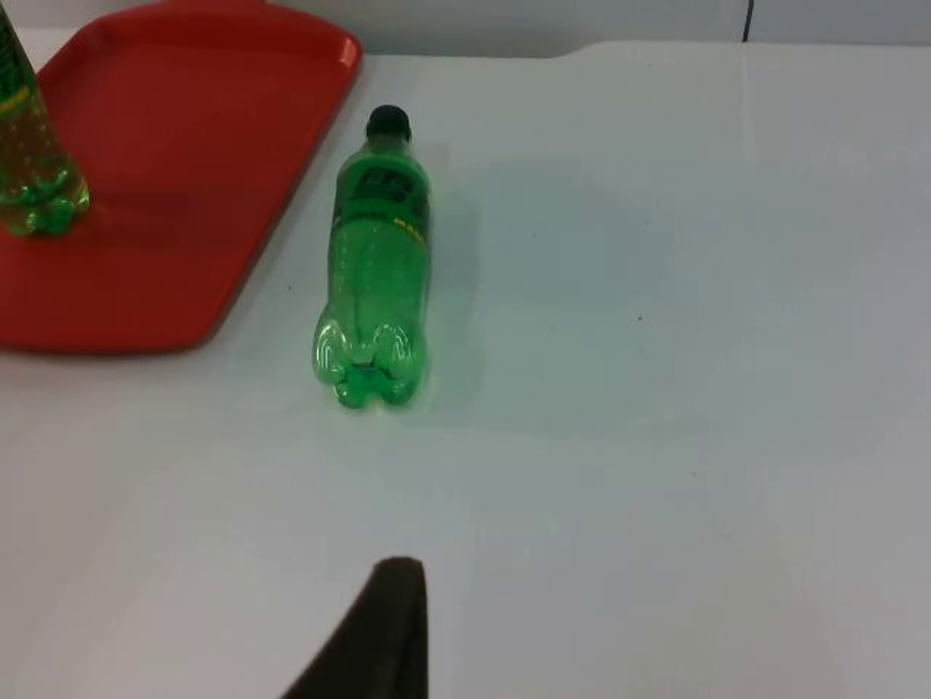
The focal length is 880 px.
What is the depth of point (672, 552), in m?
0.43
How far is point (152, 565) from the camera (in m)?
0.44
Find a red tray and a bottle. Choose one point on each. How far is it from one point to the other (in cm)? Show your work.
Red tray: pixel (192, 108), depth ≈ 69.9 cm
Bottle: pixel (370, 345), depth ≈ 46.0 cm
Gap in the image plane ≈ 25.3 cm
Depth gap = 69.9 - 46.0 = 23.9 cm
Total distance = √(gap in the image plane² + depth gap²) = √(25.3² + 23.9²) = 34.8 cm
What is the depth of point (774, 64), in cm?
69.1
